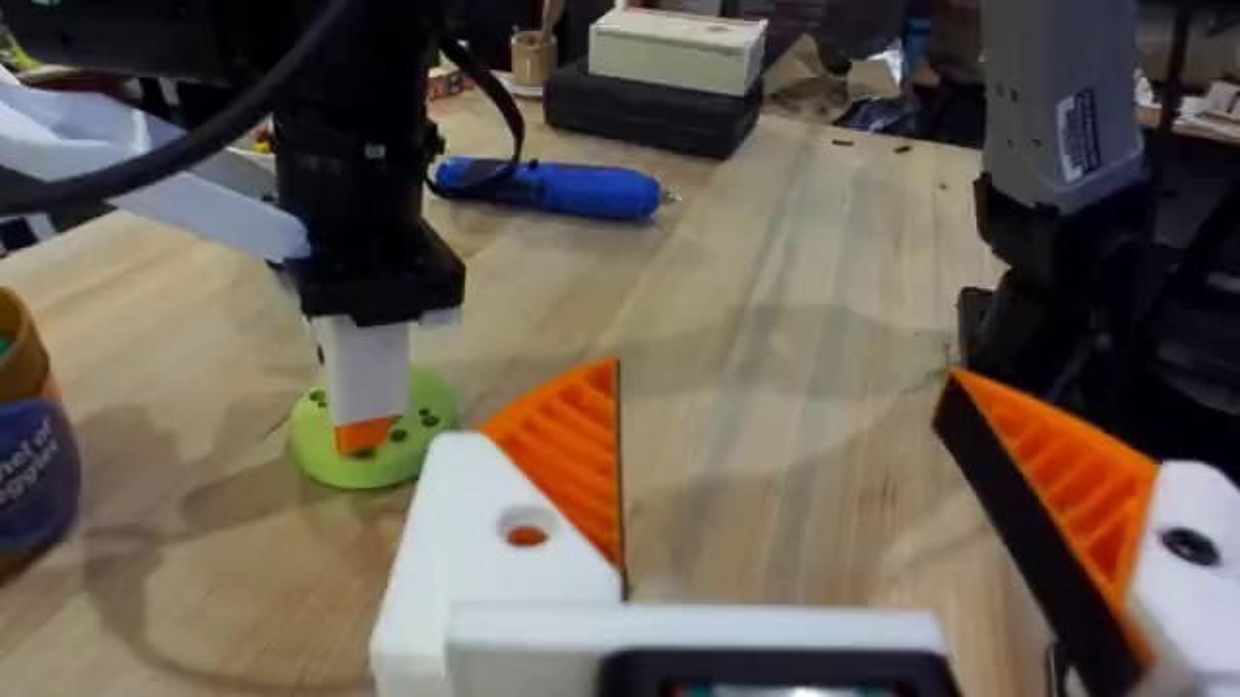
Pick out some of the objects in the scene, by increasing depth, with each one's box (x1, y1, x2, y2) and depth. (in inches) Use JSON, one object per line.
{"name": "green round disc", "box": [289, 368, 457, 490], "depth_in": 15.7}
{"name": "blue electric screwdriver", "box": [436, 157, 670, 221], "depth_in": 24.7}
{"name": "black plastic case", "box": [544, 60, 761, 159], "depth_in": 30.9}
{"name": "white box", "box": [589, 8, 767, 97], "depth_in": 31.1}
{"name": "brown cup", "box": [512, 29, 558, 87], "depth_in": 36.0}

